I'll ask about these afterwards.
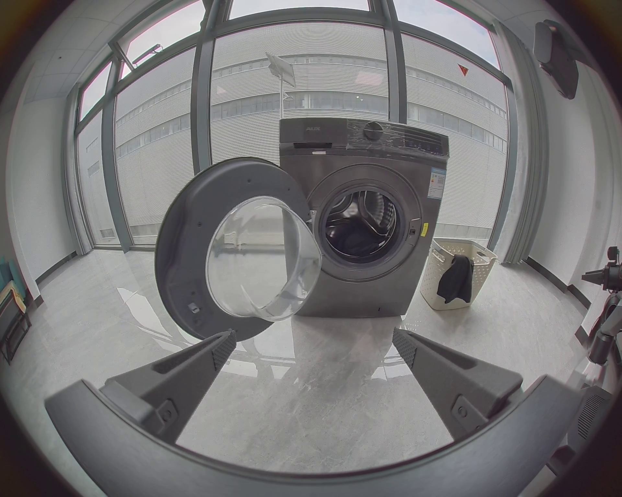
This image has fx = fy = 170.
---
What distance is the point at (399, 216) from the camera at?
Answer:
Maybe 55.3 cm.
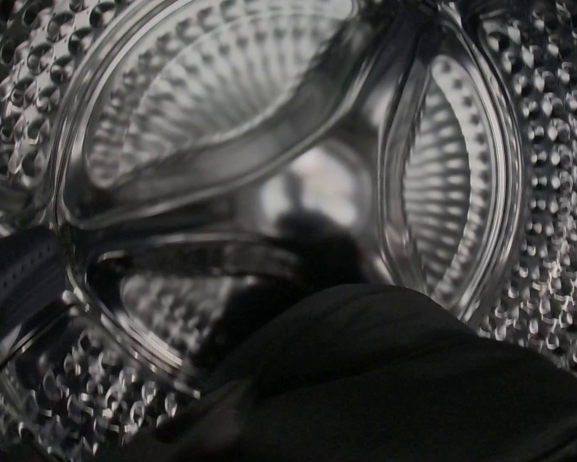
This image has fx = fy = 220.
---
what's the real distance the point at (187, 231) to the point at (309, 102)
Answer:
Straight line: 12.9 cm.
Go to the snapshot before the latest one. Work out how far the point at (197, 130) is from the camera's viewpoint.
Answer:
About 94.1 cm from the camera.
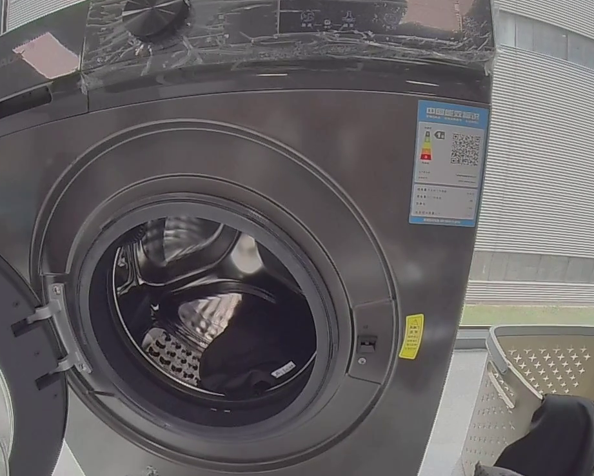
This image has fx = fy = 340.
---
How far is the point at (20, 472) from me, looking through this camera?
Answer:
The camera is 28.3 cm from the point at (20, 472).
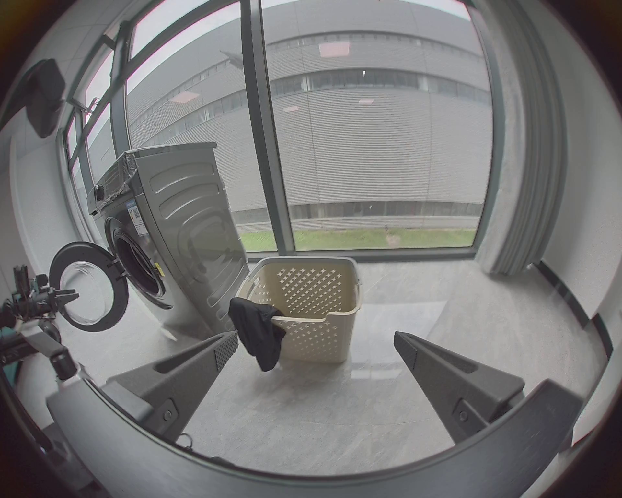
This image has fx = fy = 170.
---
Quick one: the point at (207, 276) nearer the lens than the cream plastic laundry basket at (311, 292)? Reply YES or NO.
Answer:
YES
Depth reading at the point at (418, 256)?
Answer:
106.6 cm from the camera.
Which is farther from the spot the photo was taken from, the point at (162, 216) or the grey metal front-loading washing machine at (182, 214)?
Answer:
The grey metal front-loading washing machine at (182, 214) is further away.
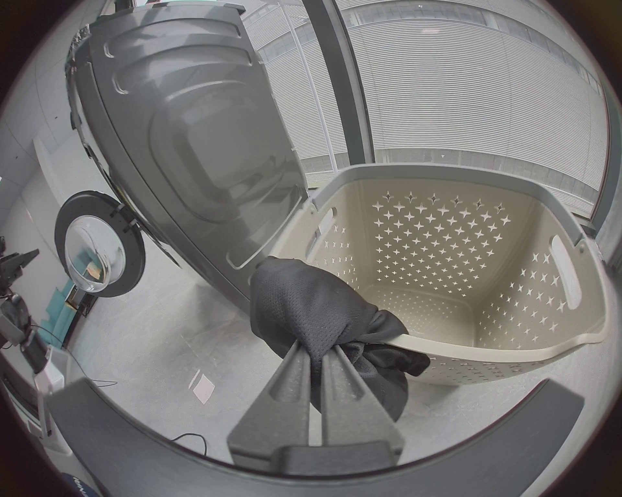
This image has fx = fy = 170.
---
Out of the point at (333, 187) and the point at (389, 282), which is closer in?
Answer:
Pretty sure it's the point at (333, 187).
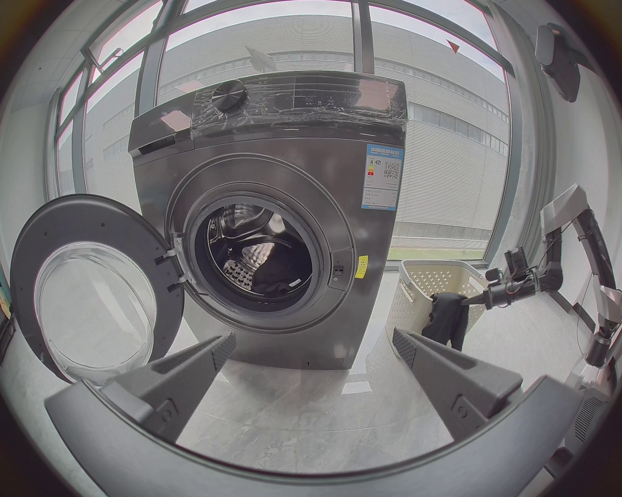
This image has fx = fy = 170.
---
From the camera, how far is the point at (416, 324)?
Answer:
I'd say 47.9 cm.
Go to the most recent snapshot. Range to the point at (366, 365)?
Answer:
It's roughly 55.7 cm from the lens.
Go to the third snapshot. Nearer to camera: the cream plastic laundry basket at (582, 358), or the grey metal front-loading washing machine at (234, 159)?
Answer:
The grey metal front-loading washing machine is closer to the camera.
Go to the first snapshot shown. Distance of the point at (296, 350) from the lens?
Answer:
Looks like 63.1 cm.
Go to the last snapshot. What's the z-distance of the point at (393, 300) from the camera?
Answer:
I'd say 65.4 cm.
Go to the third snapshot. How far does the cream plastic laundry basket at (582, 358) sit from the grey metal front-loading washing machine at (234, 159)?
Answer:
Looks like 83.2 cm.
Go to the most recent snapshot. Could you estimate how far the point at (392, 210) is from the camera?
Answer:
About 28.2 cm.
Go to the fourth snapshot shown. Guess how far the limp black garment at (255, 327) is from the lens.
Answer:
Somewhere near 42.4 cm.
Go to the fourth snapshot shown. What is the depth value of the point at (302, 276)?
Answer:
It's 66.8 cm away.
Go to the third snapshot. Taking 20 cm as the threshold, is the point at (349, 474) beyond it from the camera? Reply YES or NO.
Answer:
YES
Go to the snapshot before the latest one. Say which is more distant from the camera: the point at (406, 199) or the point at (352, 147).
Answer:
I'd go with the point at (352, 147).
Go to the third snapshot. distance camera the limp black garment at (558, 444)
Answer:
Somewhere near 33.5 cm.
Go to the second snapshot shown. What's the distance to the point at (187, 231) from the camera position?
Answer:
Roughly 17.1 cm.
